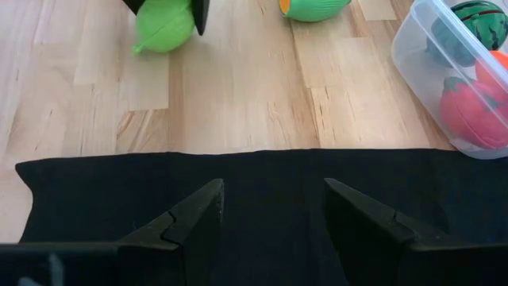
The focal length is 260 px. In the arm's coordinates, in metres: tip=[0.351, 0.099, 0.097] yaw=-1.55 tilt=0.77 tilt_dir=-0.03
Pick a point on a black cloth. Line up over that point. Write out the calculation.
Black cloth: at (237, 198)
Spot straight below the gripper: (260, 219)
Offset right in the image ≈ -0.019 m
Offset up in the image ≈ 0.016 m
Image right, in the arm's axes = (cos(yaw), sin(yaw)) = (cos(-1.55), sin(-1.55)) = (0.021, -1.000)
Image up, in the arm's axes = (-sin(yaw), cos(yaw)) = (1.000, 0.021)
Move = offset right · image right + offset up · image up = -0.019 · (0.021, -1.000) + 0.016 · (1.000, 0.021) = (0.016, 0.019) m
Goal = tip + move = (0.351, 0.099) + (0.016, 0.019) = (0.367, 0.118) m
Distance to move = √(0.016² + 0.019²) = 0.025 m
Lined up before the move (within 0.02 m)? 0.025 ≥ 0.02, so no
